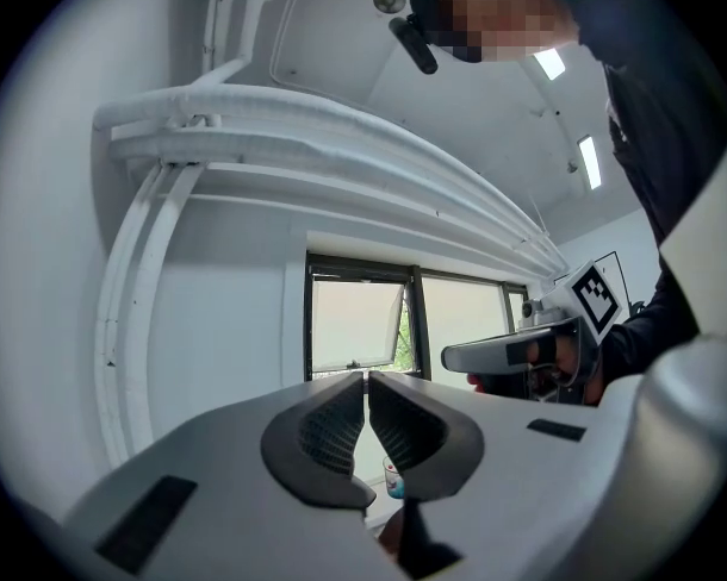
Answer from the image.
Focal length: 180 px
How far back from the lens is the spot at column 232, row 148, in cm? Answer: Approximately 53.3 cm.
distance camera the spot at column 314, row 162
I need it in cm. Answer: Somewhere near 68.7 cm.
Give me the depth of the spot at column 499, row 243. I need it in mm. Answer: It's about 1585 mm away.
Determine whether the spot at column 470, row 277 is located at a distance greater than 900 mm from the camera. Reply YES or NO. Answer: YES
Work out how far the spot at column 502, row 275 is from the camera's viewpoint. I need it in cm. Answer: 185.8 cm, roughly.
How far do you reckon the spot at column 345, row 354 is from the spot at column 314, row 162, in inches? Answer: Best guess: 51.8 in.
